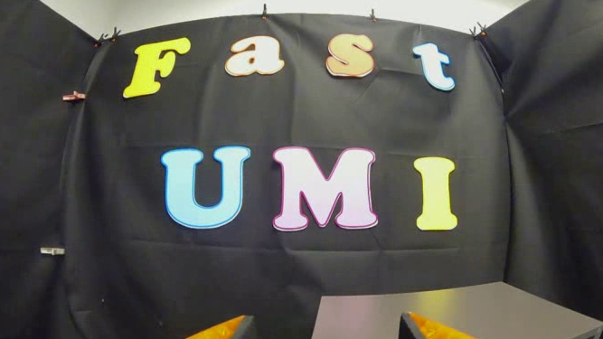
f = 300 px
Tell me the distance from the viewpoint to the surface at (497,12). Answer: 134.3 cm
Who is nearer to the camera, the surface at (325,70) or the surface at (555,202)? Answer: The surface at (555,202)
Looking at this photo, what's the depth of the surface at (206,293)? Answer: 88.1 cm
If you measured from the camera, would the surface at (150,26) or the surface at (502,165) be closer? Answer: The surface at (502,165)
